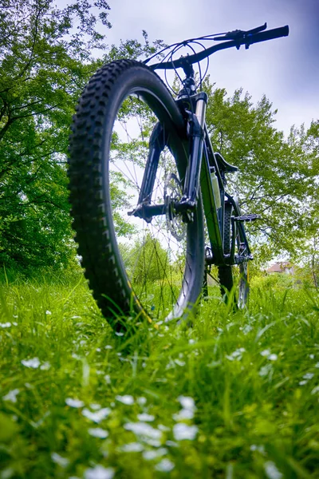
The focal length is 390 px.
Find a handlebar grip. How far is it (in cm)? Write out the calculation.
Pixel: (269, 34)
Edge pixels: (249, 40), (288, 29)
Apparent size = √((288 − 249)² + (40 − 29)²) = 41 px
Real size ≈ 14.5 cm
Distance from the camera = focal length × real size / apparent size = 390 × 14.5 / 41 = 137.9 cm
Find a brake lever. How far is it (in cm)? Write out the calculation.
Pixel: (241, 33)
Edge pixels: (214, 39), (266, 27)
Apparent size = √((266 − 214)² + (39 − 27)²) = 53 px
Real size ≈ 19.6 cm
Distance from the camera = focal length × real size / apparent size = 390 × 19.6 / 53 = 144.2 cm
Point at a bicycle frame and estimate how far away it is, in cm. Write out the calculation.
Pixel: (193, 180)
Edge pixels: (187, 77), (220, 264)
Apparent size = √((220 − 187)² + (264 − 77)²) = 190 px
Real size ≈ 62.6 cm
Distance from the camera = focal length × real size / apparent size = 390 × 62.6 / 190 = 128.5 cm
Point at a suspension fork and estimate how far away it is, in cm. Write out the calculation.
Pixel: (194, 151)
Edge pixels: (189, 208), (202, 92)
Apparent size = √((202 − 189)² + (208 − 92)²) = 117 px
Real size ≈ 37.3 cm
Distance from the camera = focal length × real size / apparent size = 390 × 37.3 / 117 = 124.3 cm
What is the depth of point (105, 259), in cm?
89.7
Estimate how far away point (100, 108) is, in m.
0.93
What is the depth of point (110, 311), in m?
0.93
